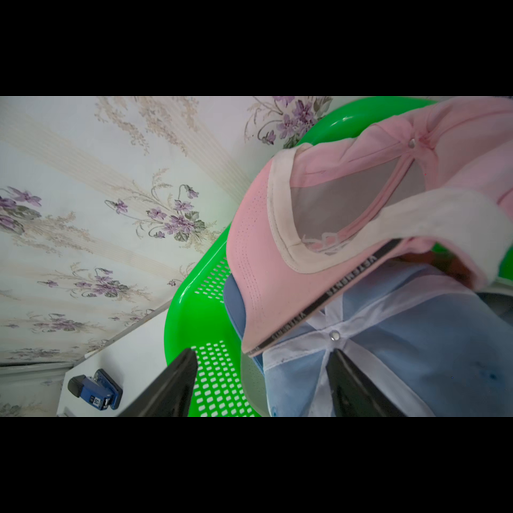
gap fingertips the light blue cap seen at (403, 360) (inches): 3.4
